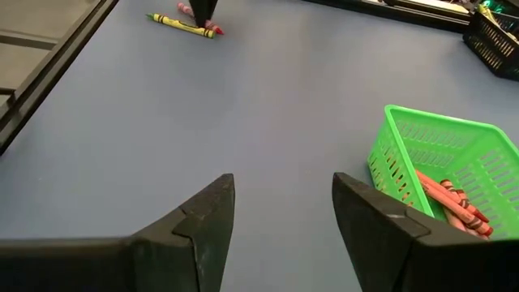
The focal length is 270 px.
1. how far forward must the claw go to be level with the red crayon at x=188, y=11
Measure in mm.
~312mm
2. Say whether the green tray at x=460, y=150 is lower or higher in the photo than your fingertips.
higher
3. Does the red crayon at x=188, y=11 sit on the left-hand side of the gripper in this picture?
yes
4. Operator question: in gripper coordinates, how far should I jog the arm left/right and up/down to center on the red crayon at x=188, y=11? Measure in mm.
left by 109mm, then up by 101mm
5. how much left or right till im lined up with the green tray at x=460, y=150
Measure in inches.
right by 7in
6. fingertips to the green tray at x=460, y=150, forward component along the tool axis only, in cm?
~13cm
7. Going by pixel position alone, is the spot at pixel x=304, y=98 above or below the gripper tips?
above
